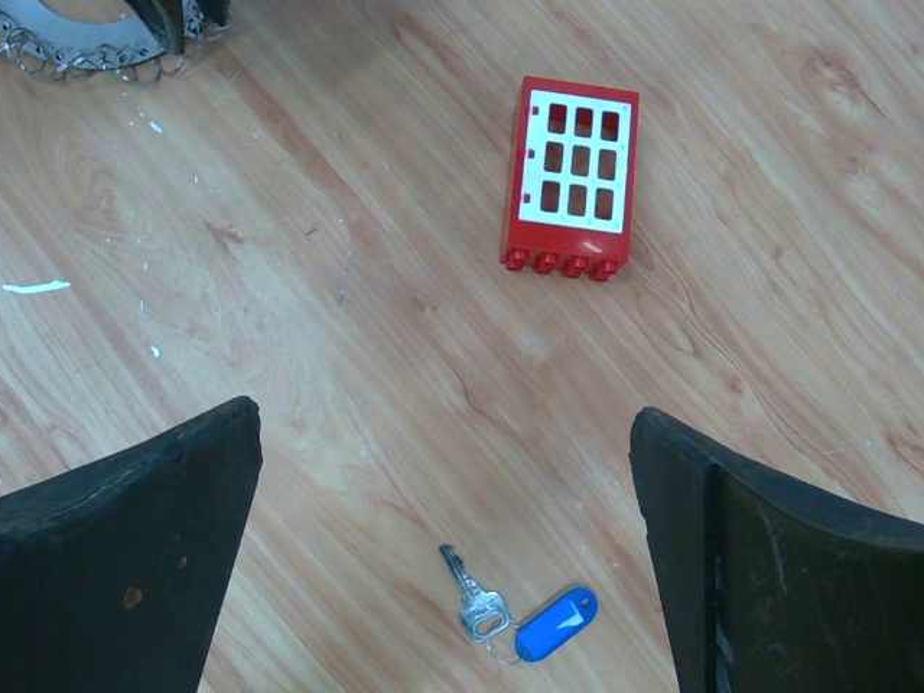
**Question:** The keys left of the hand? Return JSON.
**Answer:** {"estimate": false}

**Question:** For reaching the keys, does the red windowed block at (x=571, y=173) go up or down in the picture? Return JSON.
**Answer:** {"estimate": "down"}

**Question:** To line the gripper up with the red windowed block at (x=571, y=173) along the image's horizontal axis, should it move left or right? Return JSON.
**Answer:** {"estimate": "right"}

